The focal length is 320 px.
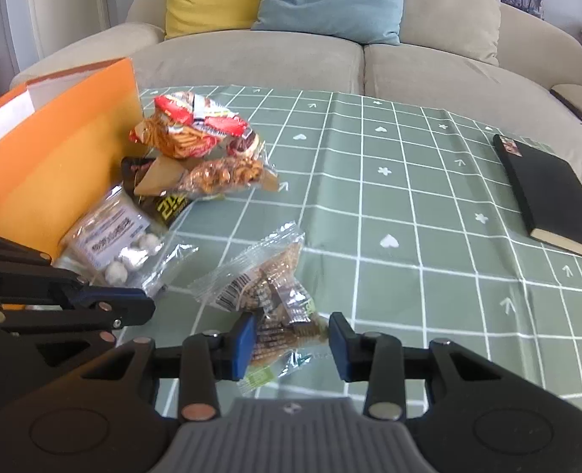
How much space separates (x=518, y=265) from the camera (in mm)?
219

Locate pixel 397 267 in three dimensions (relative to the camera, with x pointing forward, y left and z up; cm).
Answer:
(21.9, -7.7, -2.2)

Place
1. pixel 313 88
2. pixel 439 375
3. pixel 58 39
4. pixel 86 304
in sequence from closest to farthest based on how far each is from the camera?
pixel 439 375
pixel 86 304
pixel 313 88
pixel 58 39

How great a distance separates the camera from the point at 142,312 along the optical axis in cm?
16.8

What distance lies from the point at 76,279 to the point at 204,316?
0.083 metres

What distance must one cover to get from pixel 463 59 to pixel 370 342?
90.8cm

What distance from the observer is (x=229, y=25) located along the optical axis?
2.841 ft

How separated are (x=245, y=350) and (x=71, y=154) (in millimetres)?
229

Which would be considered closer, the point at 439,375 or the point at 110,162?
the point at 439,375

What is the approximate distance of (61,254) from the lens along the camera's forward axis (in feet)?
0.726

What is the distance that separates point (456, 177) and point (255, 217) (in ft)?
0.709

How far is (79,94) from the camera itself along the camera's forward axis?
0.204 metres

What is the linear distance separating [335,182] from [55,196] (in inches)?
9.72

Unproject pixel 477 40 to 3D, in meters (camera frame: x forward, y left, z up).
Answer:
(0.729, -0.579, 0.617)

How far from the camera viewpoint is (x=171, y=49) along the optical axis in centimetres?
69.5

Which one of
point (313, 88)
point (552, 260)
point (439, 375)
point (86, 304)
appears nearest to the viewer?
point (439, 375)

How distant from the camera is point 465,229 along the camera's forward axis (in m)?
0.248

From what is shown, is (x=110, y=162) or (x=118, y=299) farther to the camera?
(x=110, y=162)

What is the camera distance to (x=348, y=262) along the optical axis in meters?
0.222

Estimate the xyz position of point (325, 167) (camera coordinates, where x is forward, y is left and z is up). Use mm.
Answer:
(306, -34, 68)

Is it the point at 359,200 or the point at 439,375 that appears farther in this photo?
the point at 359,200

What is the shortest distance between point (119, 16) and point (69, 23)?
3.949 ft

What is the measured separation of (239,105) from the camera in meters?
0.417
